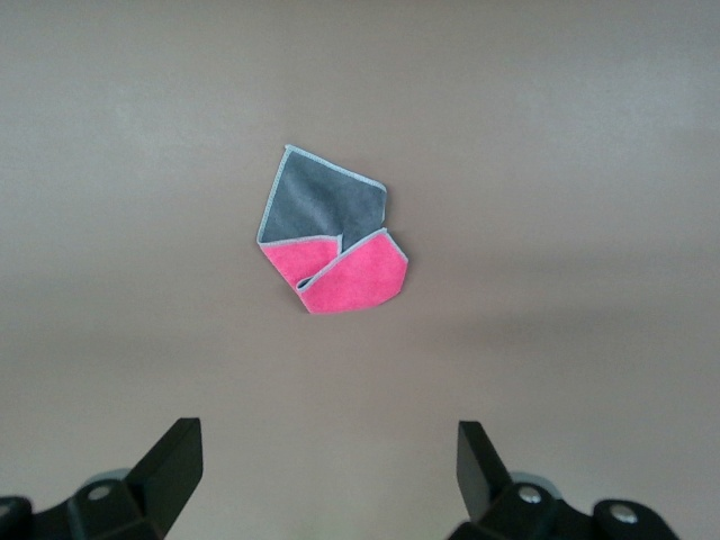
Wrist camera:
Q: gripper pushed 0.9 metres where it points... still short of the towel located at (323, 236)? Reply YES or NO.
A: NO
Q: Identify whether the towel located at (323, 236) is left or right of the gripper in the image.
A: My answer: left.
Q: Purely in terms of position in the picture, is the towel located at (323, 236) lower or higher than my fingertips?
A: In the picture, the towel located at (323, 236) appears higher than the fingertips.
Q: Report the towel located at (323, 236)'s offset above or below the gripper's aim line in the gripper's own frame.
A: Move the gripper 0.059 metres up.
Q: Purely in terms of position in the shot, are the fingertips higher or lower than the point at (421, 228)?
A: In the shot, the fingertips appear lower than the point at (421, 228).
